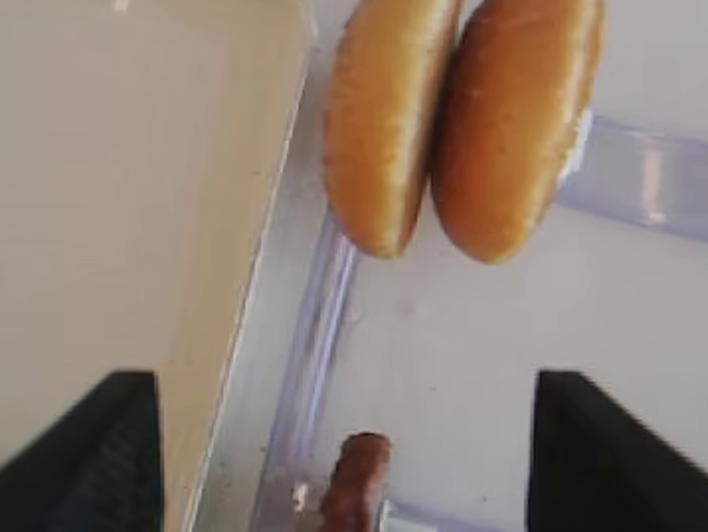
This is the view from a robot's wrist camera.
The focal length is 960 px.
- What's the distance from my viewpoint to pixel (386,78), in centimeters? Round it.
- 24 centimeters
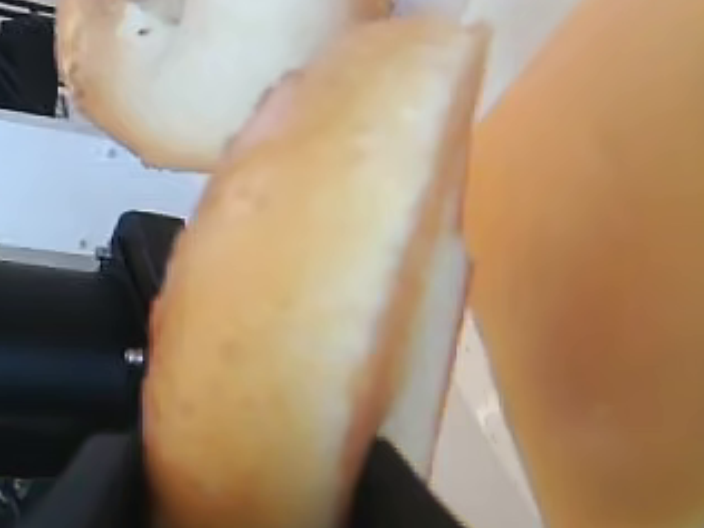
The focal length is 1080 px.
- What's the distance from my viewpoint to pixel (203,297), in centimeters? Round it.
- 10 centimeters
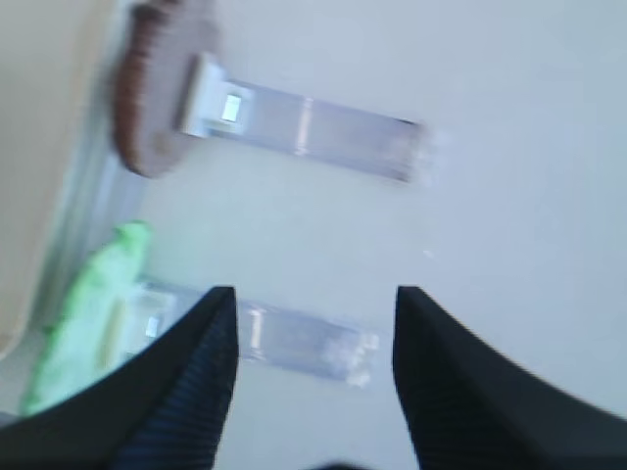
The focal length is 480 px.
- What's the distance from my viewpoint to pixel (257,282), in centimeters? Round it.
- 28 centimeters
